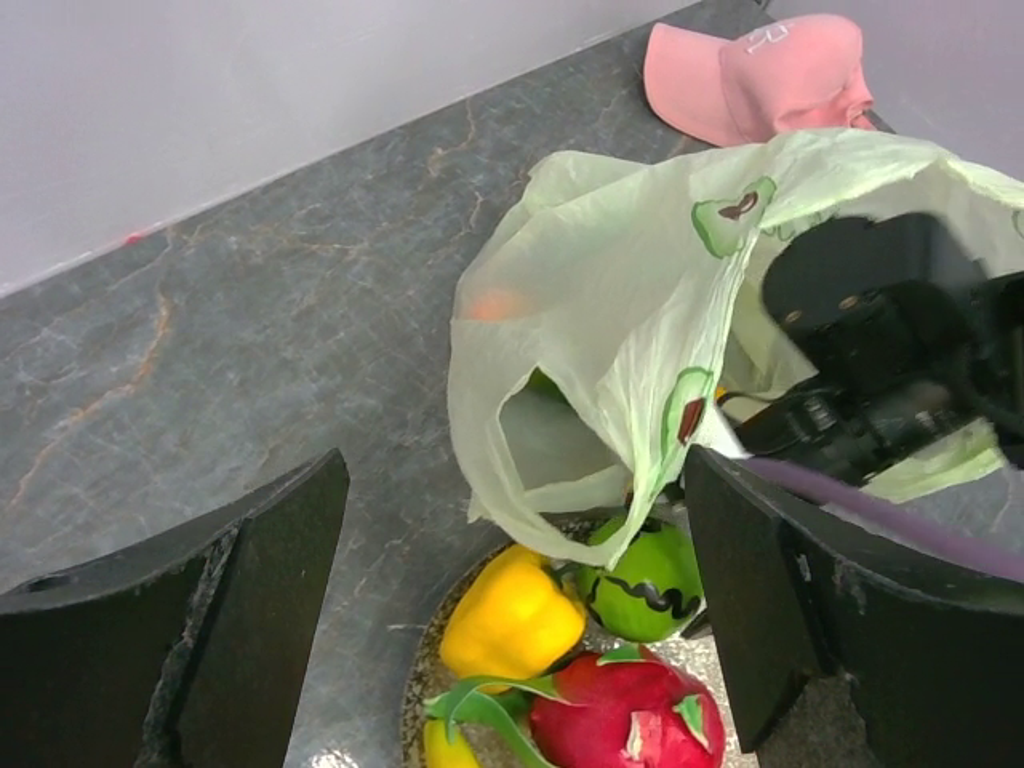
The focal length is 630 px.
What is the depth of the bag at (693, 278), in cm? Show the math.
True size ≈ 28.6 cm
Endpoints: (455, 450), (891, 136)
Size in the image = √((891 - 455)² + (450 - 136)²) = 537 px
Distance = focal length · true size / size in the image = 630 · 28.6 / 537 = 33.6 cm
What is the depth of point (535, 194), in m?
0.465
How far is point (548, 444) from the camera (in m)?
0.497
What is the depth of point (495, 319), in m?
0.443
